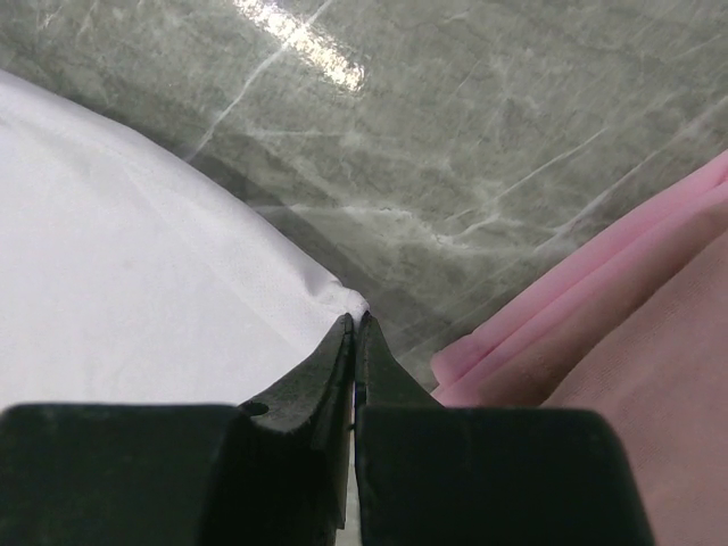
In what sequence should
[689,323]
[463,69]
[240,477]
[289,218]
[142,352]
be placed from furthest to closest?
[142,352] > [289,218] > [463,69] > [689,323] > [240,477]

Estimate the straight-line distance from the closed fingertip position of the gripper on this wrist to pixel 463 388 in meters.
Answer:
0.051

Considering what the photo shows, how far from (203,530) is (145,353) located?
0.673ft

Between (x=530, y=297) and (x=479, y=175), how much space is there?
0.049 m

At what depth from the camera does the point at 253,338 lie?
0.199m

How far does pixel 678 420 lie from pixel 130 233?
210mm

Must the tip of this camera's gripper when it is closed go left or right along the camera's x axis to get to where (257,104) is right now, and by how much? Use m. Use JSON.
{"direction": "left", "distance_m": 0.039}

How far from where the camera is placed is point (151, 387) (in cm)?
21.4

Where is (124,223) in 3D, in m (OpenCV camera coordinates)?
(-0.107, -0.020, 0.192)

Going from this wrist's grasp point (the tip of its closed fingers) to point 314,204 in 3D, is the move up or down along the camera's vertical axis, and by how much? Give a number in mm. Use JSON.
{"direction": "up", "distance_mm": 45}

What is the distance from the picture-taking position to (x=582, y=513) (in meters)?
0.029

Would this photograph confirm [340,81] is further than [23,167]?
No

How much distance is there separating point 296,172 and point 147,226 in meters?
0.071

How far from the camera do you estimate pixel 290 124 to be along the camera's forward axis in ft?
0.560

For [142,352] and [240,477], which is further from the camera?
[142,352]

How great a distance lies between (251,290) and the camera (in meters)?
0.190

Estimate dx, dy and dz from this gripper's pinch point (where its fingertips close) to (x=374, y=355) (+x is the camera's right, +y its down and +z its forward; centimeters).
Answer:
(0.6, 0.1, -4.4)

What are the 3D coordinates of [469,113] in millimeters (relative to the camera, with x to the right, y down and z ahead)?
(35, -56, 160)

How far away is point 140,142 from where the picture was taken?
7.13 inches

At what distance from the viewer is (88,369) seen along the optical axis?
0.711 feet

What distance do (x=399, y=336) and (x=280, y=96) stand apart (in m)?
0.106

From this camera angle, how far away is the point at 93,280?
0.665ft

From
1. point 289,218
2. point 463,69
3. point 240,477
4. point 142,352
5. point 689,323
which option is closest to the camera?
point 240,477

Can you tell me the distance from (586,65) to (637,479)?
13.1 centimetres

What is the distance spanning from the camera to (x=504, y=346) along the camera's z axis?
0.542ft

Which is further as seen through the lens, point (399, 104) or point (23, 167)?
point (23, 167)

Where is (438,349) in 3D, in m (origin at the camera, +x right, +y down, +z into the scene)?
(0.027, 0.033, 0.186)
